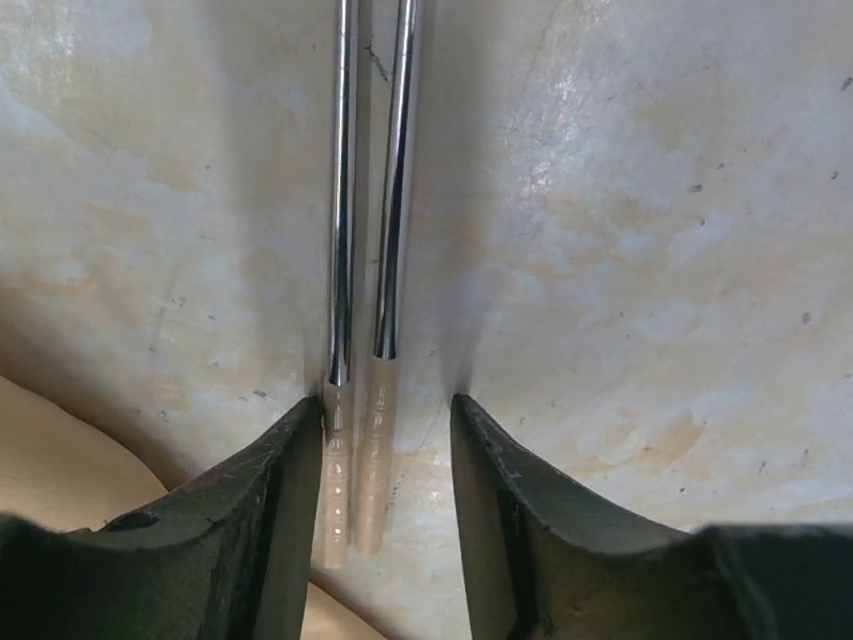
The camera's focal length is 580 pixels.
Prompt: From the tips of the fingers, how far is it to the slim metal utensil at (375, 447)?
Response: About 17 millimetres from the slim metal utensil at (375, 447).

